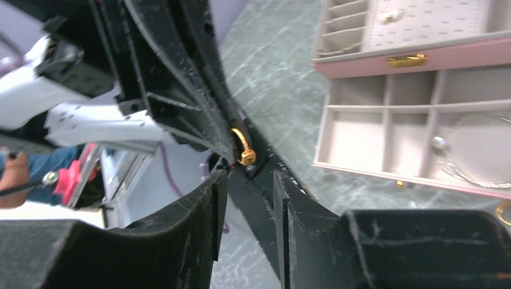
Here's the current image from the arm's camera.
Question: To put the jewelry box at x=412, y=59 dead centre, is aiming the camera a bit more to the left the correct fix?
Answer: no

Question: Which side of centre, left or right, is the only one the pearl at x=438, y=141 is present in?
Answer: right

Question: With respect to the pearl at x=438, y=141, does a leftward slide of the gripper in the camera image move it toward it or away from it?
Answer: away from it

